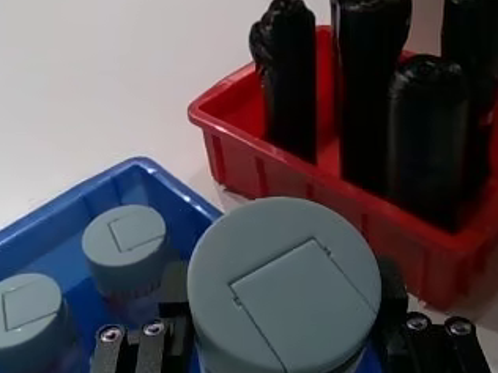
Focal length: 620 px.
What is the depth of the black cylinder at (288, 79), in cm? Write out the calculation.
Actual size ≈ 3.7 cm
Edges: (261, 81), (315, 79)
Size in pixels = √((315 - 261)² + (81 - 79)²) = 54 px
Depth = focal length · actual size / size in pixels = 620 · 3.7 / 54 = 42.5 cm
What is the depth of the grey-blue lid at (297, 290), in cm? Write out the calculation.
Actual size ≈ 5.0 cm
Edges: (188, 290), (380, 290)
Size in pixels = 380 - 188 = 192 px
Depth = focal length · actual size / size in pixels = 620 · 5.0 / 192 = 16.1 cm
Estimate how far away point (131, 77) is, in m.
0.680
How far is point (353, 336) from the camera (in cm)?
15.5
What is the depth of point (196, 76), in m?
0.667
